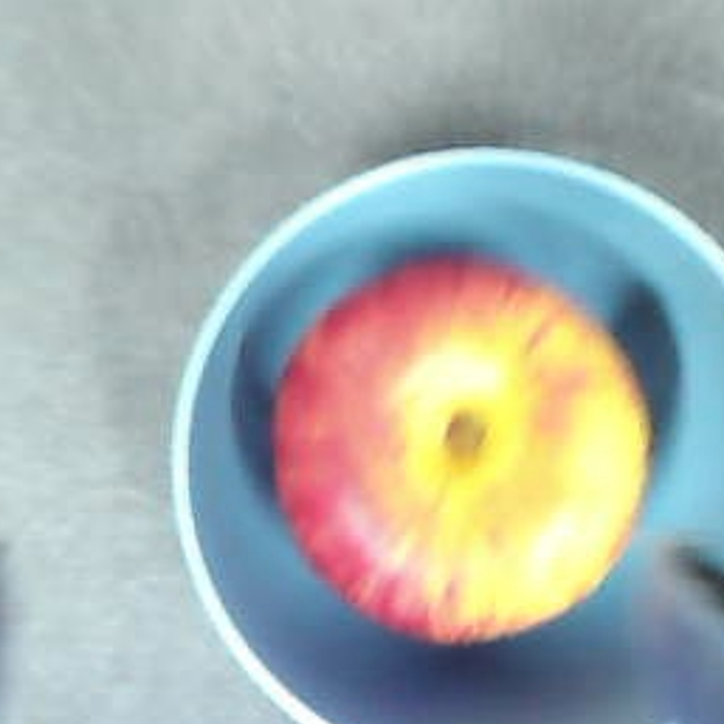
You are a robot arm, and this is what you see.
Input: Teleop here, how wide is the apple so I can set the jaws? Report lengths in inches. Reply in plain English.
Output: The breadth of the apple is about 2.8 inches.
